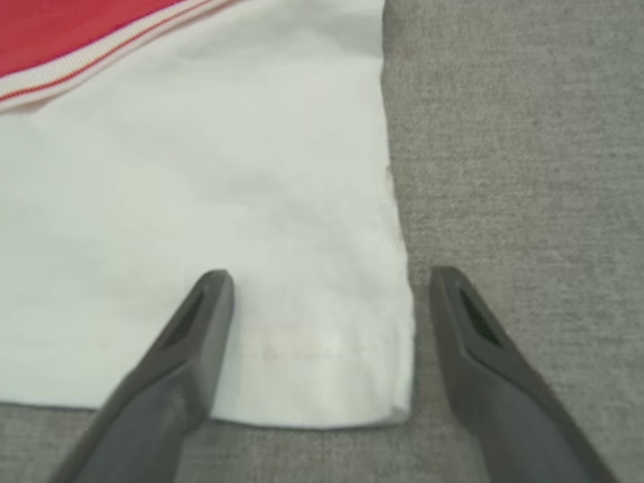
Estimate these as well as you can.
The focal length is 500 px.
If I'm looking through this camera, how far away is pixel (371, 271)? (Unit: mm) 100mm
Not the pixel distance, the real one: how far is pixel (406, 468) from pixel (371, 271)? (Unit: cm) 3.7cm
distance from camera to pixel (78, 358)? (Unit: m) 0.101m
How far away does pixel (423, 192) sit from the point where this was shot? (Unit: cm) 11.3cm
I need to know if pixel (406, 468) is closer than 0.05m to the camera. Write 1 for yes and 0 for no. 0
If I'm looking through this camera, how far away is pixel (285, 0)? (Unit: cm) 13.3cm
